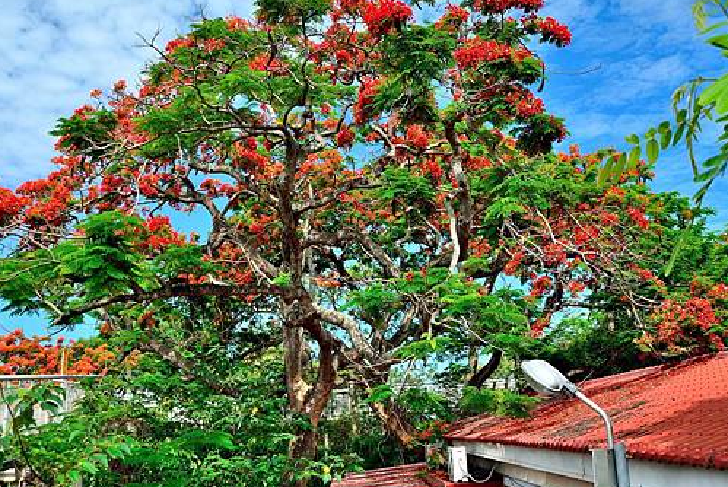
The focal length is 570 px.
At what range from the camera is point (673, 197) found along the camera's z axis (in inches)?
549

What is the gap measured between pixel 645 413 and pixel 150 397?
8978 millimetres

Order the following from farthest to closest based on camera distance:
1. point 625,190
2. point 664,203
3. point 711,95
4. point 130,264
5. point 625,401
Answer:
point 664,203 > point 625,190 > point 130,264 > point 625,401 > point 711,95

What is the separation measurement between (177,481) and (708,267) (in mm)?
10815

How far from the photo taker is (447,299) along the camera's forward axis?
8.55 metres

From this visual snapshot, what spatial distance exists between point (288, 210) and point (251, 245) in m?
2.58

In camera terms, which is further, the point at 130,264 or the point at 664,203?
the point at 664,203

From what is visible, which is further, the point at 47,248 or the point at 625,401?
the point at 47,248

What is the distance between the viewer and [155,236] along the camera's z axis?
1039 centimetres

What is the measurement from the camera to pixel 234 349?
46.4 ft

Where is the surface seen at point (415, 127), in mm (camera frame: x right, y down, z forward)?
(984, -2253, 11176)

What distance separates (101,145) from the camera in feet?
32.3

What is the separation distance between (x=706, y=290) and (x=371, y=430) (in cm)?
1136

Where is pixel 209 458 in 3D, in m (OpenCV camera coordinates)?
(-2.56, 3.56, 9.41)

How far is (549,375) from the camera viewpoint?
3437 mm

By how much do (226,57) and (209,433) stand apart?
6.34m

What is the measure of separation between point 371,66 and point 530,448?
312 inches

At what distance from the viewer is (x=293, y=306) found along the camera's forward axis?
1071cm

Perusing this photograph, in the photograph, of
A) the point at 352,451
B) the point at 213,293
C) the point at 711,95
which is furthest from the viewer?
the point at 352,451

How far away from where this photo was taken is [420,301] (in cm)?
987

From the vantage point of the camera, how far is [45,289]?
907 cm

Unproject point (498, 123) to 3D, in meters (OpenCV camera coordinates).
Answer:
(2.63, -2.37, 11.41)

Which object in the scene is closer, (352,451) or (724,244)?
(724,244)
